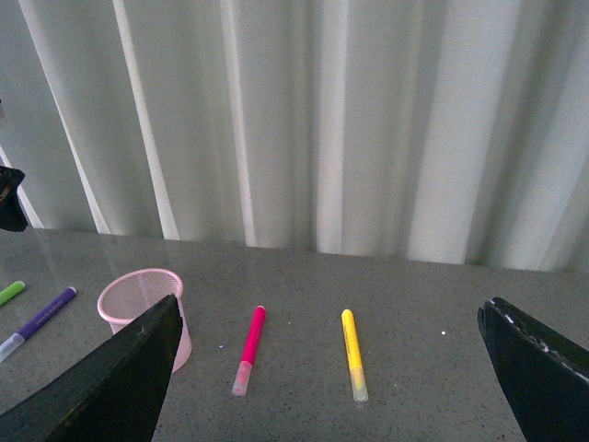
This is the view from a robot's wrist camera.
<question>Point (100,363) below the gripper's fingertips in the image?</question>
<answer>yes</answer>
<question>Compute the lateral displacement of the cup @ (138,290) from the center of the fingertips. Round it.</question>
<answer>left 0.20 meters</answer>
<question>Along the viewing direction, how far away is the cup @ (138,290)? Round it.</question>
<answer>0.45 meters</answer>
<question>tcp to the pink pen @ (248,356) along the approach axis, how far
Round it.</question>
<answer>0.23 meters</answer>
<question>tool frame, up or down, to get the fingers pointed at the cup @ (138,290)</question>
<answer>down</answer>
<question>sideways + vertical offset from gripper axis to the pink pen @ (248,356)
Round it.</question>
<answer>left 0.06 meters / down 0.29 meters</answer>
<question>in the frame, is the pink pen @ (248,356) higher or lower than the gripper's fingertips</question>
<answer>lower</answer>
